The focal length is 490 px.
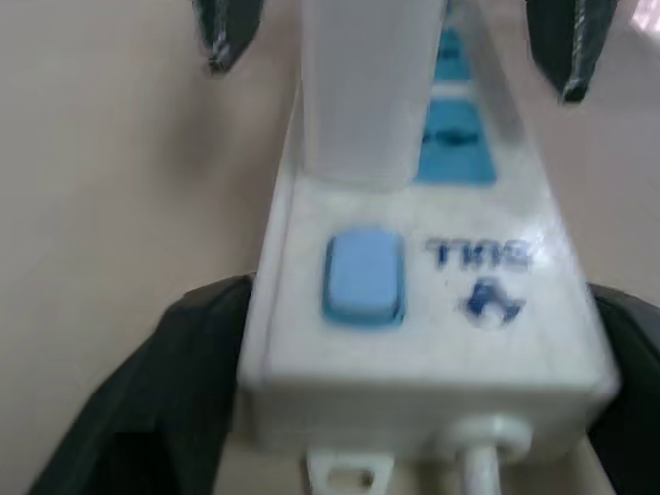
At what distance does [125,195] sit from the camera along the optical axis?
0.142 metres

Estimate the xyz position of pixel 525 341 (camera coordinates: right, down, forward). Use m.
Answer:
(0.031, 0.015, 0.075)

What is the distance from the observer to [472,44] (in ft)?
0.459

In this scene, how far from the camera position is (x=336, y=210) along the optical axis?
95 mm

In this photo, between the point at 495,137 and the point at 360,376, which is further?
the point at 495,137

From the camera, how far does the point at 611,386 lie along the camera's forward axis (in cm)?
7.2

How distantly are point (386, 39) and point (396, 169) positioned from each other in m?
0.026

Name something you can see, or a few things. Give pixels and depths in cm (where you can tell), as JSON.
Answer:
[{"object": "blue switch", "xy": [363, 278], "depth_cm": 8.0}, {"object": "thin white cord", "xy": [479, 490]}]

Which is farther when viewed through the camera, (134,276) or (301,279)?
(134,276)

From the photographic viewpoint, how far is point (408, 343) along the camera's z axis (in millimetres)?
75

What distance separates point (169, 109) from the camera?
17.2 centimetres

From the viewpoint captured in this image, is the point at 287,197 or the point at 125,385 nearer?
the point at 125,385

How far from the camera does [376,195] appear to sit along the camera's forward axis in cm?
9.7

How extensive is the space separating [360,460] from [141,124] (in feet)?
0.432

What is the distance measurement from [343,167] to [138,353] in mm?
51

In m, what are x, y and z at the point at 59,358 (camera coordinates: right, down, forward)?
(-0.059, 0.024, 0.107)

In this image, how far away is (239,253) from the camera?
128mm

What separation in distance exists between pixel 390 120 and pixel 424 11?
2.0 centimetres
